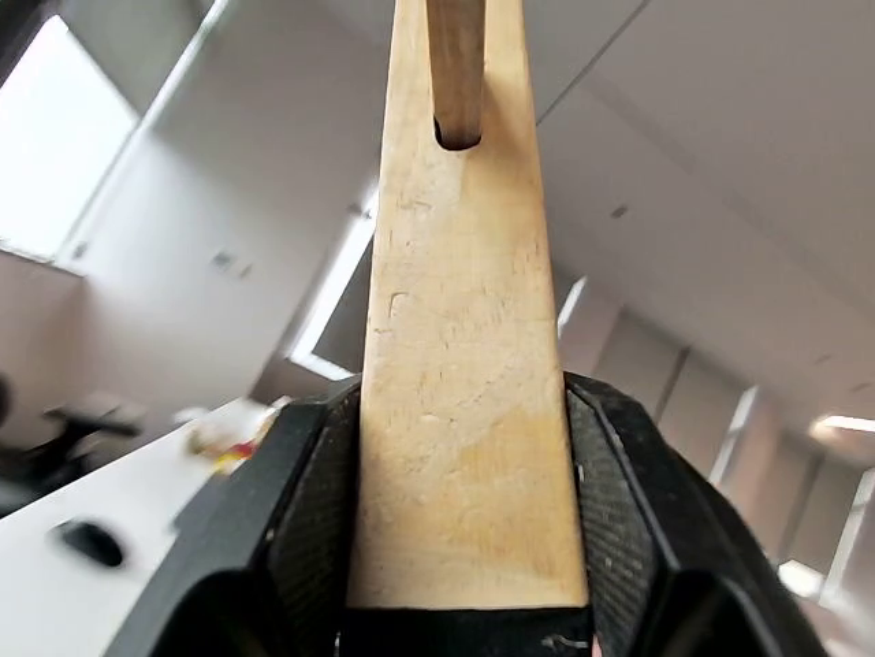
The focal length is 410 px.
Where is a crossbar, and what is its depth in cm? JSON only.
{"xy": [457, 69], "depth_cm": 8.4}
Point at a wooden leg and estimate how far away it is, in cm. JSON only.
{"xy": [462, 342], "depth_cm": 8.5}
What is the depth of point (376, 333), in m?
0.09
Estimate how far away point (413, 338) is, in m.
0.09
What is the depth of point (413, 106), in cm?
10.3
